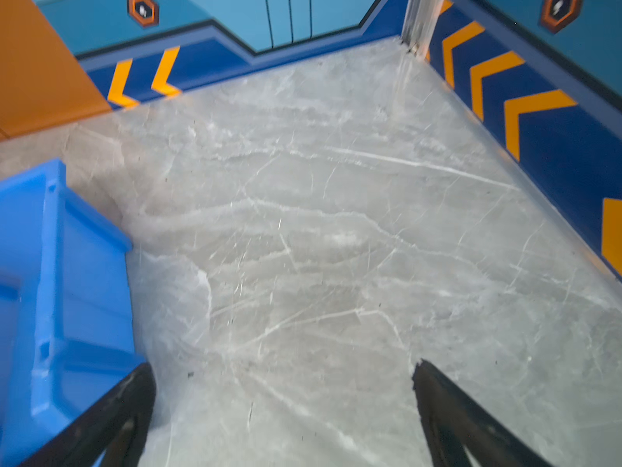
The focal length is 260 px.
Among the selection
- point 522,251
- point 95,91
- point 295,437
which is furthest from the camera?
point 95,91

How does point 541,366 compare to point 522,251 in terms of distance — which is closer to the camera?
point 541,366

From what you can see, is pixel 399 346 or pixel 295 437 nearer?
pixel 295 437

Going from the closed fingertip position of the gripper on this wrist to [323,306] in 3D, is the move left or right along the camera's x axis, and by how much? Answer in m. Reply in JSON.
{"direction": "right", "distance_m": 0.021}

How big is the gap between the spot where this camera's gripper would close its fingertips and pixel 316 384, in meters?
0.164

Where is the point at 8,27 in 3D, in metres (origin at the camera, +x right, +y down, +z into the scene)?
(-0.441, -0.280, 0.329)

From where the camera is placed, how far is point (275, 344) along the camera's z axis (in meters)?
0.253

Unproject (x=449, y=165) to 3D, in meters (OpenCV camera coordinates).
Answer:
(0.171, -0.080, 0.346)

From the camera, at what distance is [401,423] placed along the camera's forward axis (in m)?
0.227

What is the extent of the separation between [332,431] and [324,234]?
0.565ft

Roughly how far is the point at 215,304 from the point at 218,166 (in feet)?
0.606

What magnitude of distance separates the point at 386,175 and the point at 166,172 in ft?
0.995

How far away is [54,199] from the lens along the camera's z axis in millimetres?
202

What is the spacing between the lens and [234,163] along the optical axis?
14.21 inches

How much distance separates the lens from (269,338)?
25.6cm

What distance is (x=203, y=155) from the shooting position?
0.371 metres

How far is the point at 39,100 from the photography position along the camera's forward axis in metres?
0.411

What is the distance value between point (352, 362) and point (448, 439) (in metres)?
0.169

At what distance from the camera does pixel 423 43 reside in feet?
1.701

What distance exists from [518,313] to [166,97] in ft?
1.982

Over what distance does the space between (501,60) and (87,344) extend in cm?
56.6

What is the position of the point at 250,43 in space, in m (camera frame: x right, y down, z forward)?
(-0.110, -0.318, 0.452)

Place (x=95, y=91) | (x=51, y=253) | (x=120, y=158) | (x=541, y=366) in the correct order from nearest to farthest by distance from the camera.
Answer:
(x=51, y=253), (x=541, y=366), (x=120, y=158), (x=95, y=91)

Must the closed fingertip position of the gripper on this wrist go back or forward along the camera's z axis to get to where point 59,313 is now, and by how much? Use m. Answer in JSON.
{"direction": "forward", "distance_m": 0.066}

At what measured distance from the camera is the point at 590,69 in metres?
0.300

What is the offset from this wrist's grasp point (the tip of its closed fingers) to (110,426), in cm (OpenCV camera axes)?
(-4.4, 0.1, -2.8)
